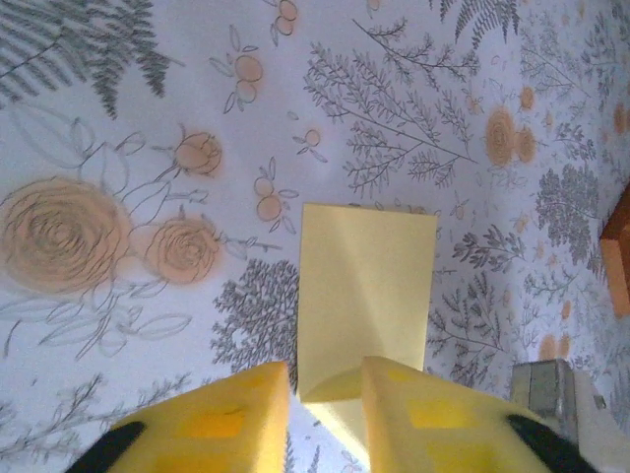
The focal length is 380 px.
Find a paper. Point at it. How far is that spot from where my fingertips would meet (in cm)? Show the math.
Where the fingertips would meet: pixel (325, 377), depth ~ 9.4 cm
Paper: pixel (366, 260), depth ~ 21.6 cm
Ahead = object depth - fingertip depth = 21.6 - 9.4 = 12.2 cm
Right of the fingertips ~ 2.5 cm
Down from the fingertips ~ -2.1 cm
Total distance = sqrt(ahead**2 + right**2 + down**2) = sqrt(12.2**2 + 2.5**2 + (-2.1)**2) = 12.6 cm
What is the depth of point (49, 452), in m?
0.130
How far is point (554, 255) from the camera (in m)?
0.368
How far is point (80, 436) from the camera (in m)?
0.136
